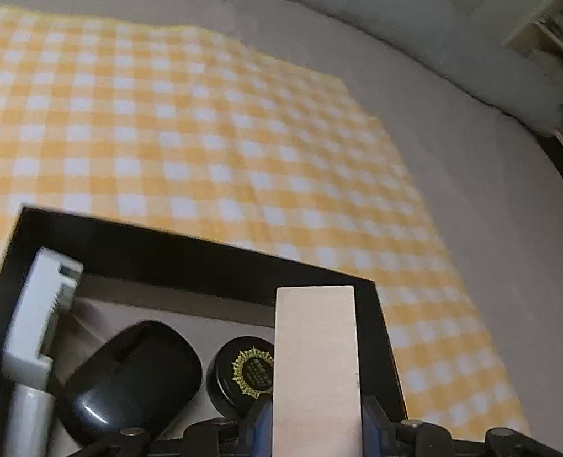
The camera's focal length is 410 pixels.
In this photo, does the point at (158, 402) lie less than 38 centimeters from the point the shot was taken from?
yep
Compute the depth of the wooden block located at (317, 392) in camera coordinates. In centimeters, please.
approx. 13.4 centimeters
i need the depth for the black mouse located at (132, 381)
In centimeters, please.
approx. 17.1 centimeters
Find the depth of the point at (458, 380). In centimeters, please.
approx. 31.8 centimeters
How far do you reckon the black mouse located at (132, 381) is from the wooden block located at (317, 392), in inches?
approx. 3.6 inches
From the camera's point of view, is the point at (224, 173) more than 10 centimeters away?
yep
